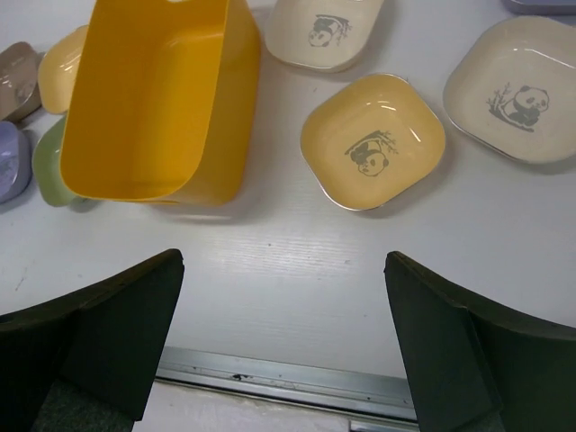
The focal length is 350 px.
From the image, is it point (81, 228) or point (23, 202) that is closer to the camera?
point (81, 228)

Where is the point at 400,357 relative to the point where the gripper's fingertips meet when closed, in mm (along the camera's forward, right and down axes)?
(220, 115, 133)

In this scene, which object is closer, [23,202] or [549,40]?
[549,40]

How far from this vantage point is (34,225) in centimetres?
57.5

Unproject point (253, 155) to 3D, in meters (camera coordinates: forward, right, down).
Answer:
(0.470, -0.057, -0.077)

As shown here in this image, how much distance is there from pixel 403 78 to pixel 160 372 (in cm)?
48.0

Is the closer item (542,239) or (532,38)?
(542,239)

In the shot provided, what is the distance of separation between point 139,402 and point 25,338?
2.32 inches

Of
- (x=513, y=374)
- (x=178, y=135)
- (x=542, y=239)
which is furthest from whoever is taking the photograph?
(x=178, y=135)

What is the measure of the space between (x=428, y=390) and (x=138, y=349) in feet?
0.288

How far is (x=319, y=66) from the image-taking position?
1.531 feet

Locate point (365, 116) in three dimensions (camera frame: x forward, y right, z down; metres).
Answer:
(0.431, 0.085, -0.118)

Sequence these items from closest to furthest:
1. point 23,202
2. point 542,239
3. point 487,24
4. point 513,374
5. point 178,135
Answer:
point 513,374
point 542,239
point 487,24
point 178,135
point 23,202

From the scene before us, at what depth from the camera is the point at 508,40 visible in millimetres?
396

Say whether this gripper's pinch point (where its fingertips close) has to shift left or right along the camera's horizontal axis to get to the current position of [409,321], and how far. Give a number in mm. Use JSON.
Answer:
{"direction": "right", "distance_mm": 43}

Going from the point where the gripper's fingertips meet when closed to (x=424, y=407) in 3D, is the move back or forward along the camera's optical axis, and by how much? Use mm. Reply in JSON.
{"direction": "back", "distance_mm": 46}

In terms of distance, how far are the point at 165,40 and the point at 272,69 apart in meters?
0.196

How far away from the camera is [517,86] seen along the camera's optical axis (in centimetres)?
38.3

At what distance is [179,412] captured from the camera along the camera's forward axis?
1.403 ft

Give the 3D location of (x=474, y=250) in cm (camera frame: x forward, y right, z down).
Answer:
(36.6, 18.6, 3.9)

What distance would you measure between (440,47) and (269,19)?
0.797 ft

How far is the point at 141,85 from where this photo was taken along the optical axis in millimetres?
531

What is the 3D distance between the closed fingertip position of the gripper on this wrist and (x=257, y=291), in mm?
296

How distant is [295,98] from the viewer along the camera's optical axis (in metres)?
0.468

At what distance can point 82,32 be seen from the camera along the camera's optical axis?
23.63 inches

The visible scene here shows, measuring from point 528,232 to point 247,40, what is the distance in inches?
15.35

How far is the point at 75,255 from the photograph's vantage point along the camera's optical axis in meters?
0.535
